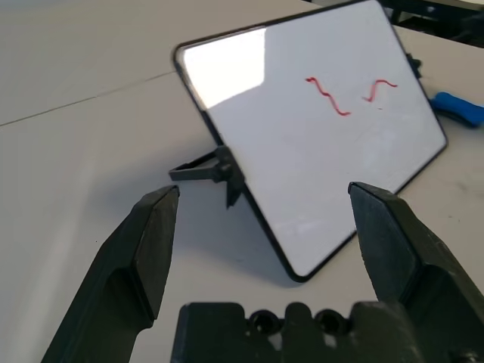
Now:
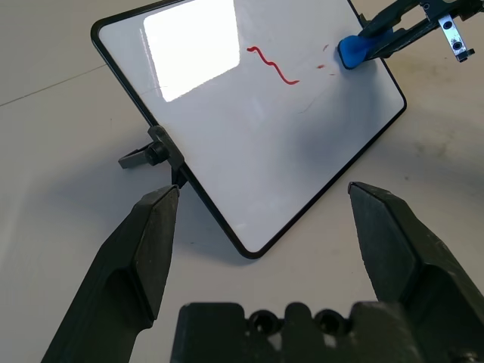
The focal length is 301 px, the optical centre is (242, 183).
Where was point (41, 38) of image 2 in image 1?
[96, 53]
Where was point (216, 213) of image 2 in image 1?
[270, 233]
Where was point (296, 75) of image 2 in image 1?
[348, 107]
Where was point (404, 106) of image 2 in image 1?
[445, 144]
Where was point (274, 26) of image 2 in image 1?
[330, 59]
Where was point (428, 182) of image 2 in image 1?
[472, 222]
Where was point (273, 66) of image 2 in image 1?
[328, 97]
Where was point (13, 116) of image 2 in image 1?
[67, 122]
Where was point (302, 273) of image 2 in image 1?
[347, 301]
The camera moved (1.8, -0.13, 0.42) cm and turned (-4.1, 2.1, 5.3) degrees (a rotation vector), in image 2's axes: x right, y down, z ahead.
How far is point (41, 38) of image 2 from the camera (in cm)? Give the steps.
Match in image 1: (96, 53)
Lens distortion: small
With the camera's turn undone = (96, 53) rotated by (4.1, -2.1, -5.3) degrees = (64, 39)
Disparity in x = 64 − 41 = 23 px
Pixels from centre = 64 − 242 = -178 px
Depth = (focal length × move right − pixels from centre × move ahead) ÷ disparity = (301 × 1.8 − (-178) × 0.42) ÷ 23 = (541.8 − (-74.76)) ÷ 23 = 616.56 ÷ 23 = 26.8 cm
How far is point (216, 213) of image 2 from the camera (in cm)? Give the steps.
Match in image 1: (270, 233)
Lens distortion: small
With the camera's turn undone = (270, 233) rotated by (4.1, -2.1, -5.3) degrees = (262, 209)
Disparity in x = 262 − 216 = 46 px
Pixels from centre = 262 − 242 = 20 px
Depth = (focal length × move right − pixels from centre × move ahead) ÷ disparity = (301 × 1.8 − 20 × 0.42) ÷ 46 = (541.8 − 8.4) ÷ 46 = 533.4 ÷ 46 = 11.6 cm
